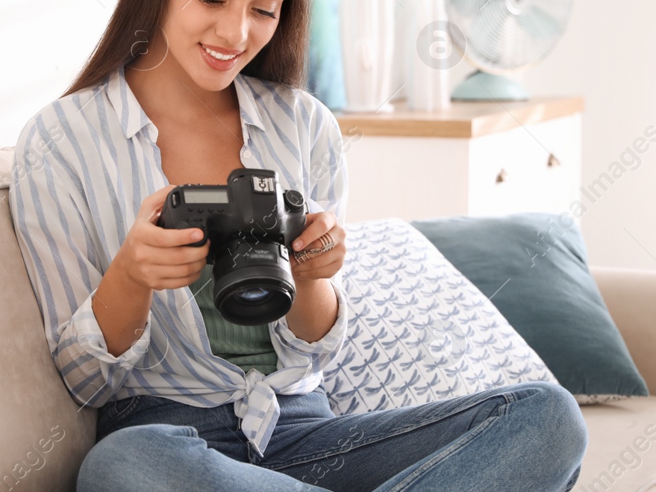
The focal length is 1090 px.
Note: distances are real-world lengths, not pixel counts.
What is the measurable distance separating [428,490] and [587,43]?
7.81 feet

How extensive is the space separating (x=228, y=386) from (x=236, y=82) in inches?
18.0

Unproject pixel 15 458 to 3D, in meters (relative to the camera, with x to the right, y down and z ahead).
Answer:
(-0.35, 0.24, 1.23)

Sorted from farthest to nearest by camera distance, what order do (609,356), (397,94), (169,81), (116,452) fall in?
1. (397,94)
2. (609,356)
3. (169,81)
4. (116,452)

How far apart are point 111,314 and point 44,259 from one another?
0.40 feet

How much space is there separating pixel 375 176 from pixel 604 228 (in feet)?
3.68

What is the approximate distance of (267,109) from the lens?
1.58 meters

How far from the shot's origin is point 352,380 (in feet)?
5.57

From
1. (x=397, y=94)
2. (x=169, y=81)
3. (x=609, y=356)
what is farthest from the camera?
(x=397, y=94)

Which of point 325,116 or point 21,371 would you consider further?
point 325,116

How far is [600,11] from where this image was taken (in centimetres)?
329

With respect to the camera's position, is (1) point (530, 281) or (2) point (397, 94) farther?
(2) point (397, 94)

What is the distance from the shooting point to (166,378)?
55.1 inches

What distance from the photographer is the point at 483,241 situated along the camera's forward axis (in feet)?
6.58

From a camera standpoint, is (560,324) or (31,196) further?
(560,324)

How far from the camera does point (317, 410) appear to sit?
4.93ft

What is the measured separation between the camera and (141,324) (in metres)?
1.30

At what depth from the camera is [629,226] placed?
338cm

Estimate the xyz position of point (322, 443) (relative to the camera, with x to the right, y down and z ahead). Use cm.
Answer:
(-1, 26, 143)

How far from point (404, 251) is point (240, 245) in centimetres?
76

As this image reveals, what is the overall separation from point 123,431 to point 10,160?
470 mm

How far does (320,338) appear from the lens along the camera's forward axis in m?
1.46

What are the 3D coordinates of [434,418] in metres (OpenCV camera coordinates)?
(0.13, 0.22, 1.39)
